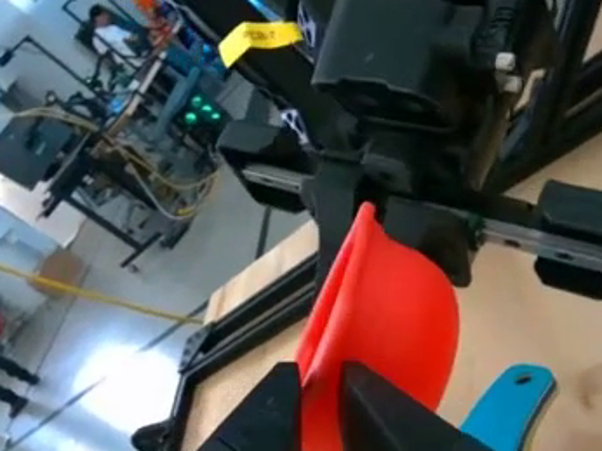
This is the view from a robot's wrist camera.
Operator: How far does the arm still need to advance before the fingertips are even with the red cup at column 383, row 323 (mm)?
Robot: Approximately 14 millimetres.
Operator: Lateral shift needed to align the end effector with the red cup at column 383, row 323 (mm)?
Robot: Best guess: 12 millimetres right.
